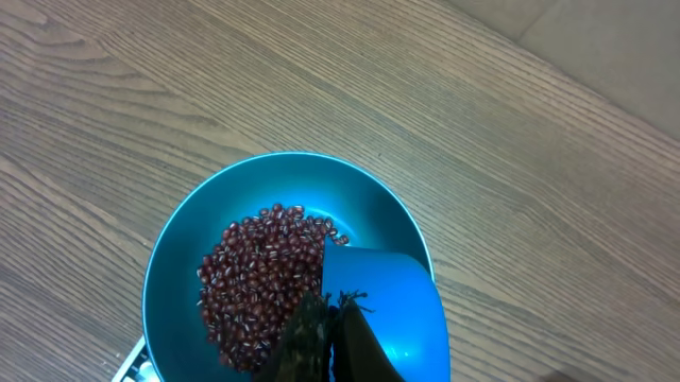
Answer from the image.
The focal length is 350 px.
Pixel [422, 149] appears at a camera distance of 33.6 cm.
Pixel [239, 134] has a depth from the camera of 31.6 cm.
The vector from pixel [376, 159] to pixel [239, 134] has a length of 13.0 cm.
